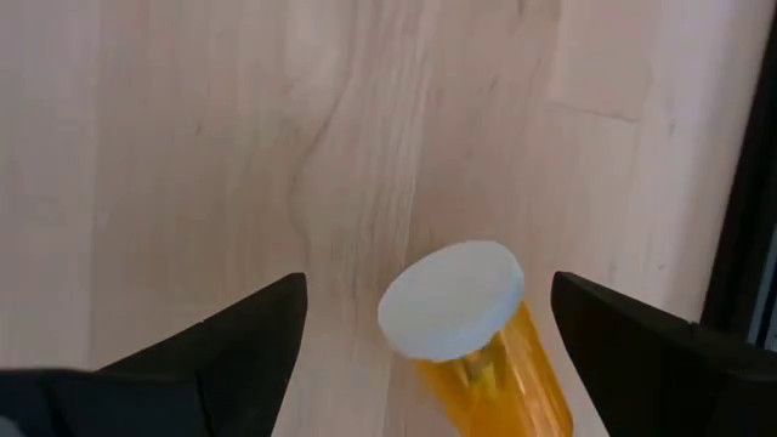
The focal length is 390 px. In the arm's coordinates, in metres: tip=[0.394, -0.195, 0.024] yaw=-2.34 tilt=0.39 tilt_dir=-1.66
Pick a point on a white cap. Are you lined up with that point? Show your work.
White cap: at (452, 299)
Where the gripper would land: (410, 272)
Gap right in the image: about 0.007 m
Gap up in the image: about -0.004 m
Image right, in the arm's axes = (cos(yaw), sin(yaw)) = (cos(-2.34), sin(-2.34)) = (-0.696, -0.718)
Image up, in the arm's axes = (-sin(yaw), cos(yaw)) = (0.718, -0.696)
Move = gap right * image right + gap up * image up = 0.007 * (-0.696, -0.718) + (-0.004) * (0.718, -0.696) = (-0.008, -0.002) m
Target = tip + move = (0.394, -0.195) + (-0.008, -0.002) = (0.386, -0.197) m
Distance to move = sqrt((-0.008)^2 + (-0.002)^2) = 0.008 m
Lined up (within 0.02 m)? 0.008 < 0.02, so yes
